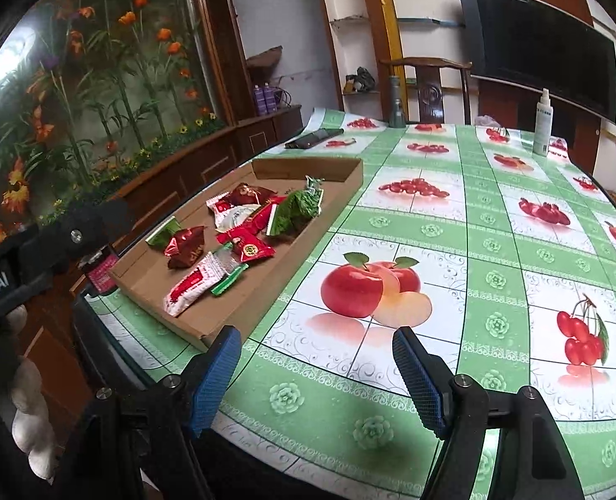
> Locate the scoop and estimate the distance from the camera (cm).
no scoop in view
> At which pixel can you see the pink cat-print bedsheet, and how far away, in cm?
not in this picture
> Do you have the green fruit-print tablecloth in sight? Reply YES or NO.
YES
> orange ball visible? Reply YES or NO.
NO
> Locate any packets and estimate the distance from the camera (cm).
(241, 225), 28.3 centimetres
